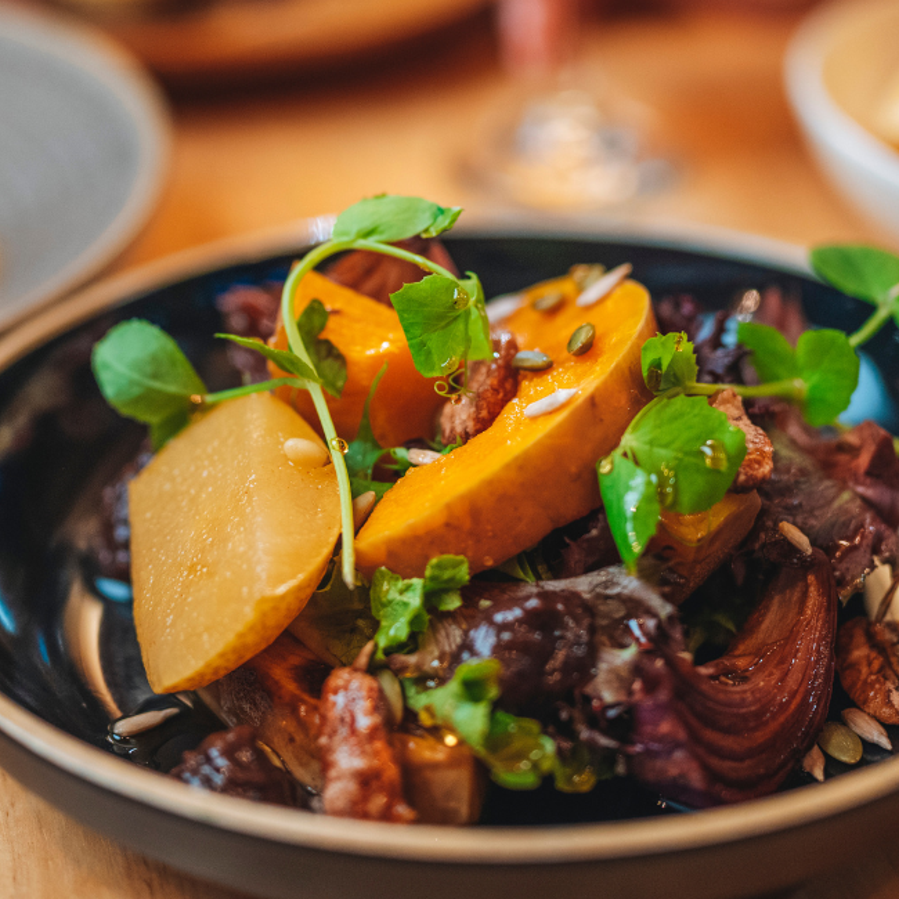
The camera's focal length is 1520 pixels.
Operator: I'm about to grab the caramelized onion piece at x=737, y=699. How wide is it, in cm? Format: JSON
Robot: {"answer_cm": 3.0}
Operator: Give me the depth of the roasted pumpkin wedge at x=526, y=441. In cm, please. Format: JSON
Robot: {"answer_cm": 24.8}
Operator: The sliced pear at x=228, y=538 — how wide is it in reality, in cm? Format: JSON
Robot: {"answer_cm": 3.5}
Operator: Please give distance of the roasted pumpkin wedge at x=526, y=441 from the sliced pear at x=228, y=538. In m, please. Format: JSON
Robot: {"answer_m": 0.052}
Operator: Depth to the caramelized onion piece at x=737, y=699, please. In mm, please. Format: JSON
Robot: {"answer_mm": 242}
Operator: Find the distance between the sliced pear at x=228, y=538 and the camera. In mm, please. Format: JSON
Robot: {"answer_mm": 255}
